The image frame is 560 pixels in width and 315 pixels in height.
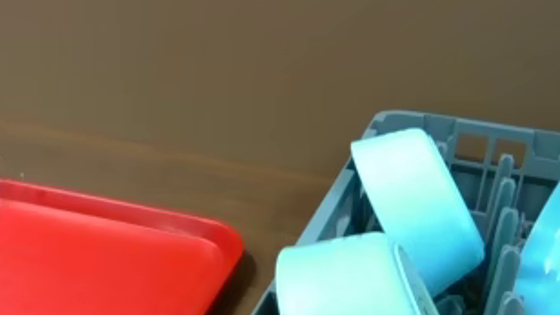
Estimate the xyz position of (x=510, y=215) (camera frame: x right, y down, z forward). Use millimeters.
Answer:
(176, 45, 454)

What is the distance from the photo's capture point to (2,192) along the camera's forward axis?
548 millimetres

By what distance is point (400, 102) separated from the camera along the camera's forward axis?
59.6 centimetres

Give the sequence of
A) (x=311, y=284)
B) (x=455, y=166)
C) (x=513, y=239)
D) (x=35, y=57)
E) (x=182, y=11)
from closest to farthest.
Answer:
(x=311, y=284) < (x=513, y=239) < (x=455, y=166) < (x=182, y=11) < (x=35, y=57)

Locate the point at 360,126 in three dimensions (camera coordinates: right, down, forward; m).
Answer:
(0.083, -0.031, 0.616)

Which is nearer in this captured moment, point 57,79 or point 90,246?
point 90,246

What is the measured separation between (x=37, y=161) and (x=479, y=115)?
1.524ft

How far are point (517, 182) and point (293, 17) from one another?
0.871 feet

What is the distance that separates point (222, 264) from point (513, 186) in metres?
0.256

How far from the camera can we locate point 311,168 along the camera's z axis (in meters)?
0.649

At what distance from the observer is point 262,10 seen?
60.7 centimetres

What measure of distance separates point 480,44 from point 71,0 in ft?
1.452

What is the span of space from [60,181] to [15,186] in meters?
0.057

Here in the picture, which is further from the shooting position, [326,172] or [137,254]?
[326,172]

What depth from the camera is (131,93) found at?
2.255ft

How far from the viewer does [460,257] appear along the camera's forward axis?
14.02 inches

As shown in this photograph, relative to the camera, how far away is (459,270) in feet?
1.192

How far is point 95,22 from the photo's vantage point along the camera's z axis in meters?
0.670

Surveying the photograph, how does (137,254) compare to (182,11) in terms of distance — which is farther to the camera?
(182,11)

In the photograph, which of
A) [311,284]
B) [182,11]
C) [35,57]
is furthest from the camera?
[35,57]

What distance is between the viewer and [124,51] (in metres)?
0.671

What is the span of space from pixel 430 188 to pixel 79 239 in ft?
0.983

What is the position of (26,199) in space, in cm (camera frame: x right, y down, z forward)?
(-23.8, 3.9, 54.4)
